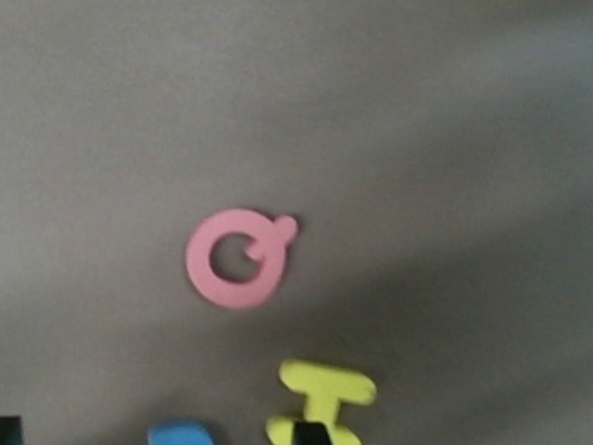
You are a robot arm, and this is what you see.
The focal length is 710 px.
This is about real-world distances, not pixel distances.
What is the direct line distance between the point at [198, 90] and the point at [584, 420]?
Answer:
185 millimeters
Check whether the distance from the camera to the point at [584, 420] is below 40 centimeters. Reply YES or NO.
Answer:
YES
